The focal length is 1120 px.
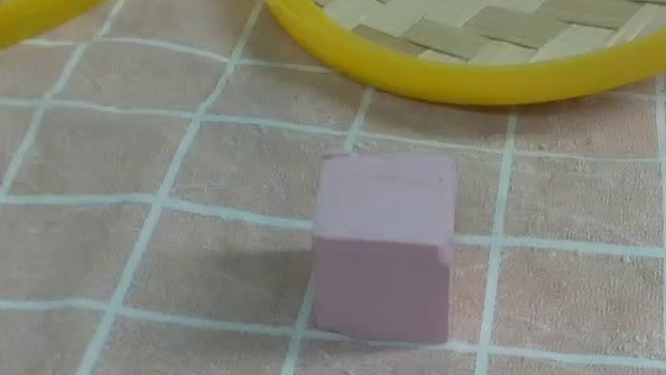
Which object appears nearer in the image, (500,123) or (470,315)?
(470,315)

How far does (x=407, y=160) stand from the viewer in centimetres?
28.5

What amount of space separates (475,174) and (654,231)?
0.06m

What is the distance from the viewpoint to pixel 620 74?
1.109 feet

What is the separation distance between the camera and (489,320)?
287 mm

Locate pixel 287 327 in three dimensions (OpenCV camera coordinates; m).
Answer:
(-0.012, 0.036, 0.289)

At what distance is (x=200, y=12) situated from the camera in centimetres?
40.8

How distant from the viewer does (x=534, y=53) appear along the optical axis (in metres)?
0.36

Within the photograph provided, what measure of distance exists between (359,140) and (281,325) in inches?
3.12

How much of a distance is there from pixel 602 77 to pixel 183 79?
13.6 cm

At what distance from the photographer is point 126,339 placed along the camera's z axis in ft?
0.95

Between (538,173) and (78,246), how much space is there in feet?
0.43

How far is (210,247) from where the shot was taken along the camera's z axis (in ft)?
1.03

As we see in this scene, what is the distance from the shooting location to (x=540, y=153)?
0.34 metres

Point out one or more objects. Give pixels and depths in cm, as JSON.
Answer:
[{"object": "small pink cube", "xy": [382, 246], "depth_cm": 26.3}]

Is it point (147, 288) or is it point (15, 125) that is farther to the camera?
point (15, 125)

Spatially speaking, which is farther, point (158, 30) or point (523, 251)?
point (158, 30)

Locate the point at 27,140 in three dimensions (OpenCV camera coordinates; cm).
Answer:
(-9.1, -1.4, 35.5)
